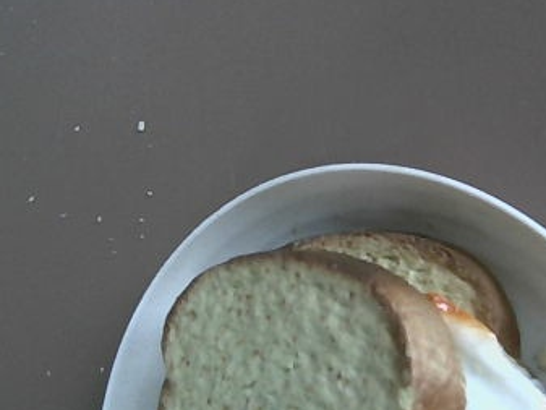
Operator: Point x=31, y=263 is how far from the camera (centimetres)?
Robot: 35.0
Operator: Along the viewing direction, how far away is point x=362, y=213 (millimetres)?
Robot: 227
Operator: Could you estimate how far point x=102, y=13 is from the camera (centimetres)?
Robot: 33.7
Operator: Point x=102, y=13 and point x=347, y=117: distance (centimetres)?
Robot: 14.1
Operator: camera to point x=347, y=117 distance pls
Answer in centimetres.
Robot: 25.3
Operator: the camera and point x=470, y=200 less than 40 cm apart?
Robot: Yes.
